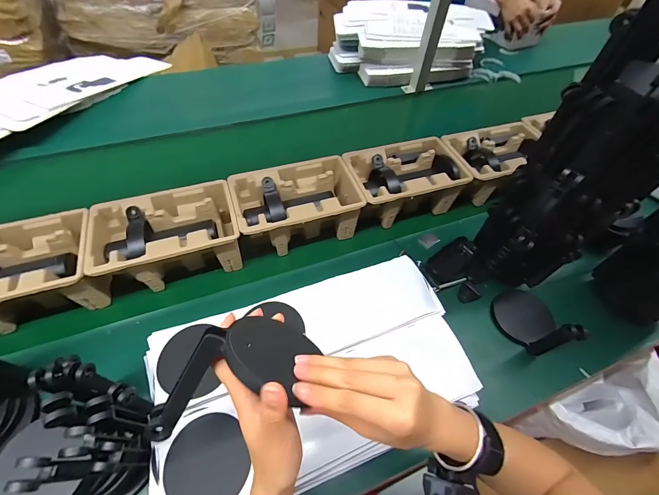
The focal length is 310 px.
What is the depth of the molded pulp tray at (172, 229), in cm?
55.2
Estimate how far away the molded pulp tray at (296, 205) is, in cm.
60.7
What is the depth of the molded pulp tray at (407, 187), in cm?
65.7
